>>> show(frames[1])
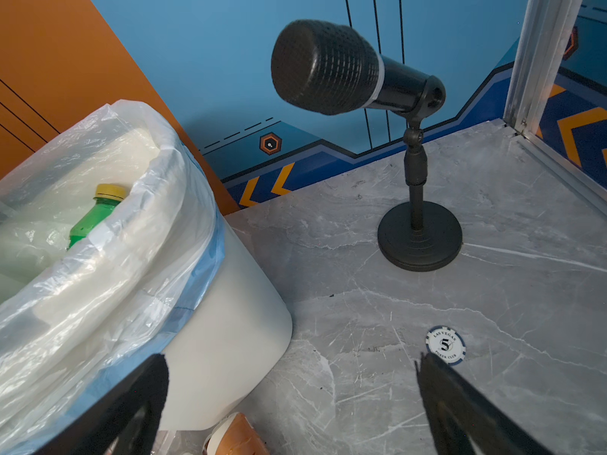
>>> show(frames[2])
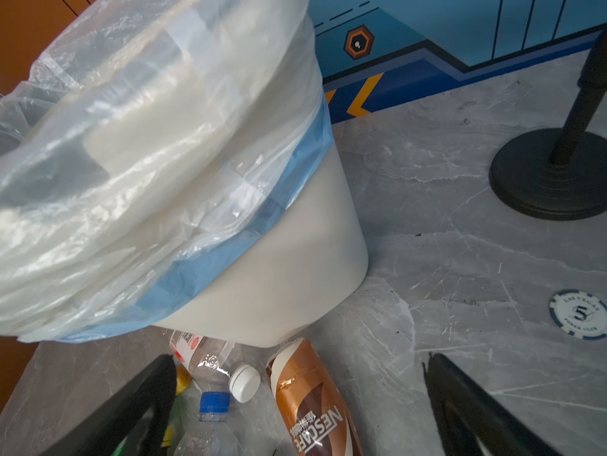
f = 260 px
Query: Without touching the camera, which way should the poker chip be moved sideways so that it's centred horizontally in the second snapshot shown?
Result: left
